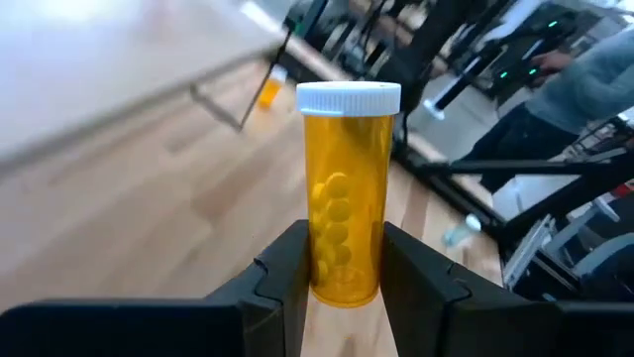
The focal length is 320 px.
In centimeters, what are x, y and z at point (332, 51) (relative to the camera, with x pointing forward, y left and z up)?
(257.4, -10.8, 104.5)

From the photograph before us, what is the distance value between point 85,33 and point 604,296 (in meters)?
0.926

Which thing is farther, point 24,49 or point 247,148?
point 247,148

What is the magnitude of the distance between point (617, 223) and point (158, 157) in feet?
7.829

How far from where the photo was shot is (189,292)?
0.295 metres

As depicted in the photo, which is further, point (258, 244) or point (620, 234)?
point (620, 234)

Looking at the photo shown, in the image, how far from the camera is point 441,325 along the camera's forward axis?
0.062 metres

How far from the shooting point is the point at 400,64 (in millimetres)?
571

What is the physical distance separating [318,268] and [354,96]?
0.163 ft

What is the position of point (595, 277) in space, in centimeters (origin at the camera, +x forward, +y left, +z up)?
(68.1, -59.4, -20.6)

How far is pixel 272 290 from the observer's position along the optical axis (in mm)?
62

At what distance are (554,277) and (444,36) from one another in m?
0.533

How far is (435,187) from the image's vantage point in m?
0.655

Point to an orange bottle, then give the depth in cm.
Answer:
(344, 198), 8.6 cm

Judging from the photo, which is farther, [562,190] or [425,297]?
[562,190]

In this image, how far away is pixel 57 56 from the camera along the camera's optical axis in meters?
0.197

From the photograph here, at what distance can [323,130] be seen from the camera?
0.082 metres

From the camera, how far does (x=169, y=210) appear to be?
0.335 metres
